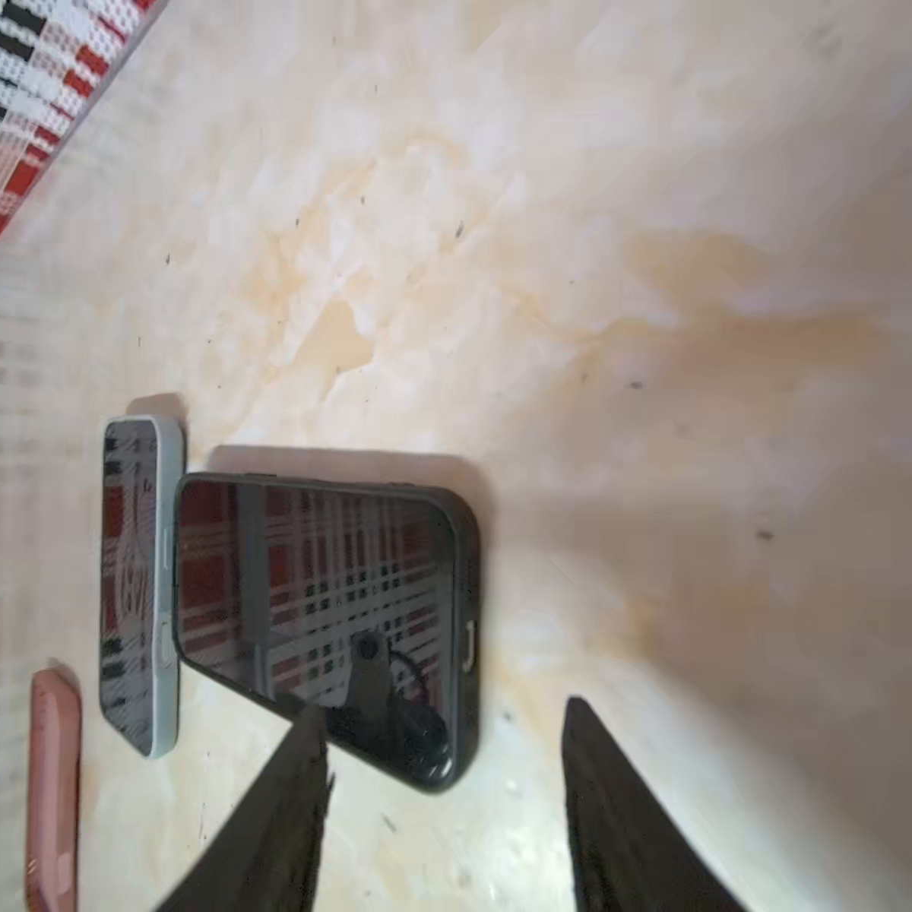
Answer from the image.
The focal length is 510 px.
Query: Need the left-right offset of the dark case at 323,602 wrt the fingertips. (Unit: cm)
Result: Left 3.4cm.
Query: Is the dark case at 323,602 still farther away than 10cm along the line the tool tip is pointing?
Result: Nope.
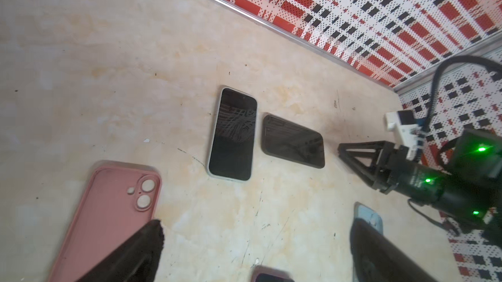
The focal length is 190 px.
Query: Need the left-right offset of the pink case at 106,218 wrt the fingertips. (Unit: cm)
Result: Left 16.6cm.
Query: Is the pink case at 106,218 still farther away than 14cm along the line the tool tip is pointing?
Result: Nope.
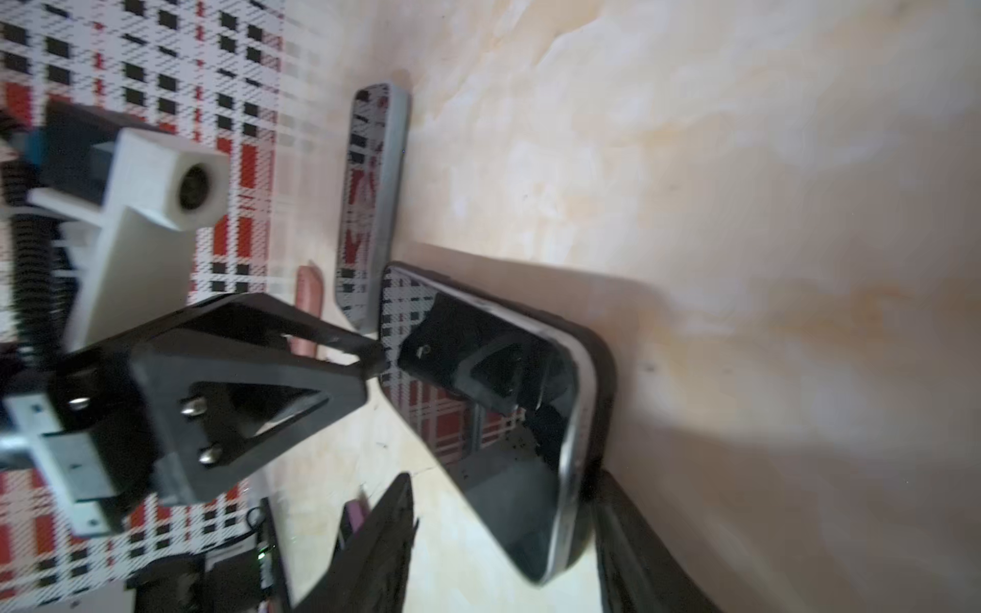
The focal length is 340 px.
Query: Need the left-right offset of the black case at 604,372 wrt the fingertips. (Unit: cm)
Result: Right 3.1cm.
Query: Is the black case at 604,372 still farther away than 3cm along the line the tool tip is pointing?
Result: Nope.
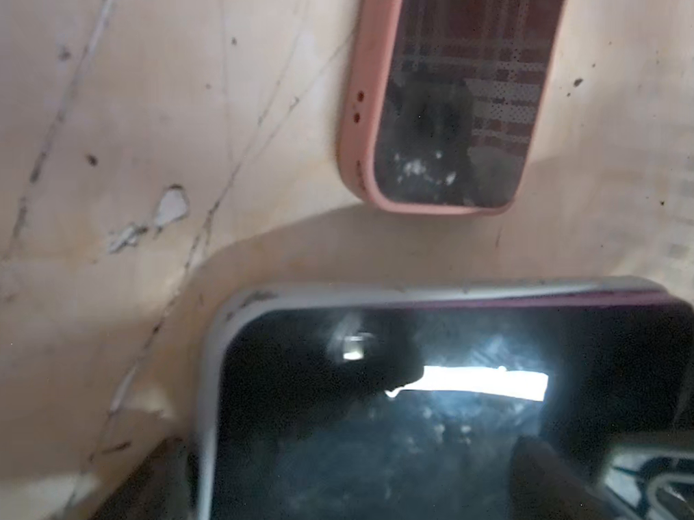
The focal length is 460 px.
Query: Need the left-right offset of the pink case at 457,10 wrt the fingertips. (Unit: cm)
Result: Right 2.8cm.
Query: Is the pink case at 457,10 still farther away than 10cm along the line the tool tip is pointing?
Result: Nope.
